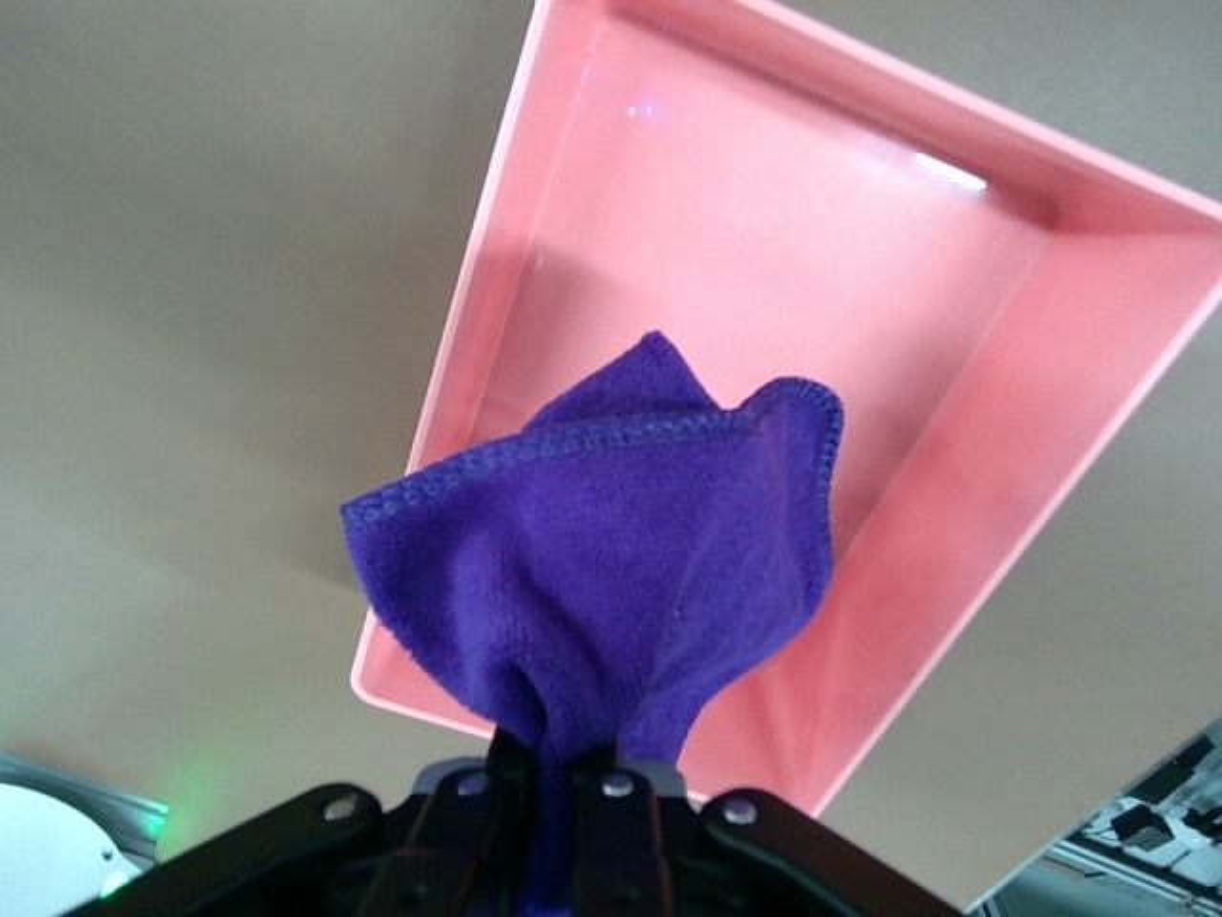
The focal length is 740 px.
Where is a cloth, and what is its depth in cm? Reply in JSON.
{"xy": [587, 572], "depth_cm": 13.9}
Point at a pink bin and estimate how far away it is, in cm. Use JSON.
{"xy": [722, 176], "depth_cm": 32.3}
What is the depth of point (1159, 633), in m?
0.432
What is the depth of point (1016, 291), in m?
0.342
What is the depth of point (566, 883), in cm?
12.1
